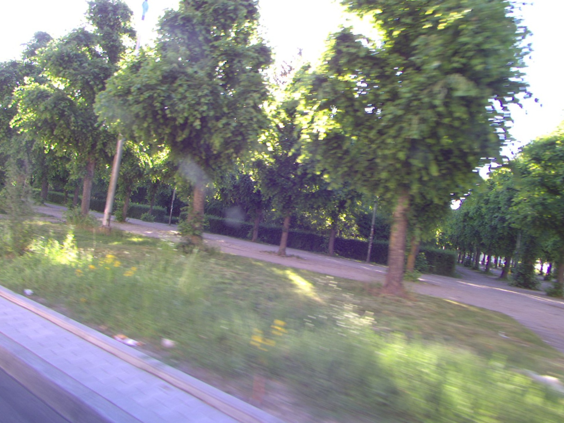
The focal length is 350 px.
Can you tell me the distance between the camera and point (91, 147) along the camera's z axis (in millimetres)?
15297

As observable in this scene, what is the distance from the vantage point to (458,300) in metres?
10.9

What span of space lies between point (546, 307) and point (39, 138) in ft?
65.9

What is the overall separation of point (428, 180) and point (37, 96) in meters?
14.3

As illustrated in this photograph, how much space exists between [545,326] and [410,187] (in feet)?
14.7

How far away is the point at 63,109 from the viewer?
43.4ft

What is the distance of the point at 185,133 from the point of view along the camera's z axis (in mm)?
9639

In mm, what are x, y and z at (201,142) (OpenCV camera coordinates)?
(-2600, -2123, 11174)

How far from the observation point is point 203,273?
8.12 m

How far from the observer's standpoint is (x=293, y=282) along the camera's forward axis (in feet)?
28.6

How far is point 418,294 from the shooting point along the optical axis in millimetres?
9833

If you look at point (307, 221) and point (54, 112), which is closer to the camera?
point (54, 112)

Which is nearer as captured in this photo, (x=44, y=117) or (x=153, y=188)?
(x=44, y=117)

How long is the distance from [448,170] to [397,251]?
2.21 m

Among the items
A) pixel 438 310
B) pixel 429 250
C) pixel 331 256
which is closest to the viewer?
pixel 438 310

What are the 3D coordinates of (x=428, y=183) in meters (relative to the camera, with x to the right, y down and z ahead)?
(3.45, -0.63, 8.28)

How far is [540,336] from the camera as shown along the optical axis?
6.78 m

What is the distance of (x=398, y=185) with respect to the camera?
8.04m

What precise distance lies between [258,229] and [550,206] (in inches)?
722

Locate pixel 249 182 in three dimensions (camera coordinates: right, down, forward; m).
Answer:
(-2.38, -2.04, 25.21)

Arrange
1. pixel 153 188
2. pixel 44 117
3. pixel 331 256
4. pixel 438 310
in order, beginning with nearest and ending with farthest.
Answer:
pixel 438 310 < pixel 44 117 < pixel 331 256 < pixel 153 188

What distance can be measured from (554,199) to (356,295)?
608 inches

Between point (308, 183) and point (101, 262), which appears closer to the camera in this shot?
point (101, 262)
